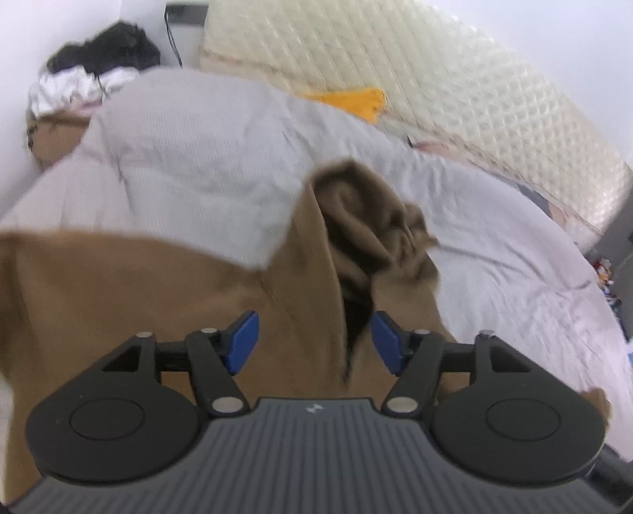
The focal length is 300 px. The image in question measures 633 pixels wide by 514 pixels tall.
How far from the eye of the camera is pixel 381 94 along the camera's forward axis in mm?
803

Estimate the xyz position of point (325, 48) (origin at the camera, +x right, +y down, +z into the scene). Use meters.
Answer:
(0.023, -0.617, 0.767)

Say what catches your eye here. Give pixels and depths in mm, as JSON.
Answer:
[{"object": "grey duvet", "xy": [190, 158], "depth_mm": 550}, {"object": "brown hoodie", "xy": [139, 297], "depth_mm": 322}]

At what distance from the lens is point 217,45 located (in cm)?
78.0

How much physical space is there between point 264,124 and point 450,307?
55.0cm

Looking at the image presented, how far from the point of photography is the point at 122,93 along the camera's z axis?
570 millimetres

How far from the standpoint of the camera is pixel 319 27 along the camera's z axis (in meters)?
0.726

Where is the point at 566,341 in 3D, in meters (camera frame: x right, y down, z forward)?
(0.671, 0.245, 0.576)

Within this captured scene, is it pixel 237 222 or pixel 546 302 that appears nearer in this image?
pixel 237 222

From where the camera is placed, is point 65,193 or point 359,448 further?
point 65,193

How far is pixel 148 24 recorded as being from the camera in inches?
31.81

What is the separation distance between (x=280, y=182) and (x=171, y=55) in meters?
0.864

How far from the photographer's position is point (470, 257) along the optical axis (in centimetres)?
62.1

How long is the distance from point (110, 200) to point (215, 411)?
0.549 meters

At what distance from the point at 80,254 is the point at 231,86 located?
55.9 centimetres

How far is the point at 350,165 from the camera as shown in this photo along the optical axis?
397 mm

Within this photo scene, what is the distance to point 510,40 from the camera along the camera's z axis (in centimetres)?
68.3

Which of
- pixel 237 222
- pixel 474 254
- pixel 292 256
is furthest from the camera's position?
pixel 474 254
